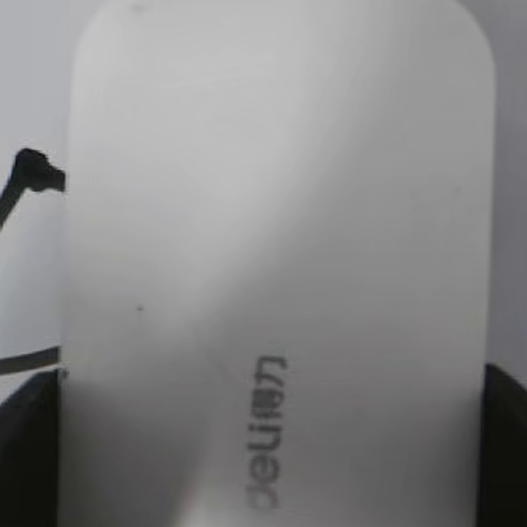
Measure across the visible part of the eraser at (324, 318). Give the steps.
True size: about 5.9 cm
Edges: (69, 313), (486, 322)
Size in pixels = sqrt((486 - 69)^2 + (322 - 313)^2) = 417 px
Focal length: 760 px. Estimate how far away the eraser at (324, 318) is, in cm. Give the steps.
Depth = focal length * true size / size in pixels = 760 * 5.9 / 417 = 10.8 cm
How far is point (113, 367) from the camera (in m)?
0.108
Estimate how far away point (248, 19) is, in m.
0.108
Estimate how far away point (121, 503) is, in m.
0.108
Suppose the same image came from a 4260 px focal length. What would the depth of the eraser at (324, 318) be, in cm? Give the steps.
Depth = focal length * true size / size in pixels = 4260 * 5.9 / 417 = 60.3 cm
